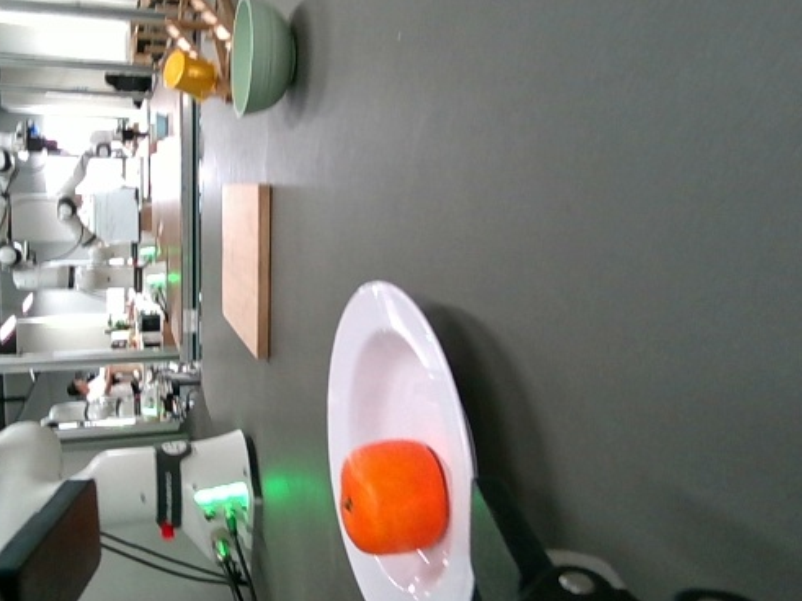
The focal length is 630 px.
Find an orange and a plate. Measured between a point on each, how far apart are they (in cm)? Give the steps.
Orange: pixel (394, 497), depth: about 36.1 cm
Plate: pixel (394, 356), depth: about 42.7 cm
Gap in the image plane: about 7.3 cm
Depth gap = 42.7 - 36.1 = 6.6 cm
Distance = sqrt(gap in the image plane^2 + depth gap^2) = sqrt(7.3^2 + 6.6^2) = 9.8 cm
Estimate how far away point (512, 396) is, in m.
0.320
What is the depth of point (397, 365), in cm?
42.7
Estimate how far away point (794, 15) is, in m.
0.182
